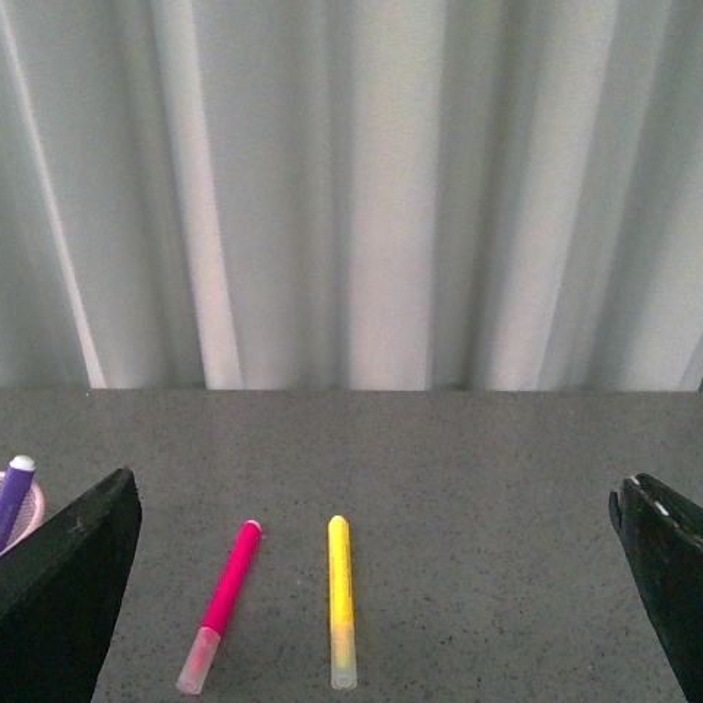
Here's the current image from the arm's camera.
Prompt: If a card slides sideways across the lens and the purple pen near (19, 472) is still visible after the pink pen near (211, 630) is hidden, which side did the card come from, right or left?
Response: right

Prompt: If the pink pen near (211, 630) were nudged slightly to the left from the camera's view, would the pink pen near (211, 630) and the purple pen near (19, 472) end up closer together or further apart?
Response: closer together

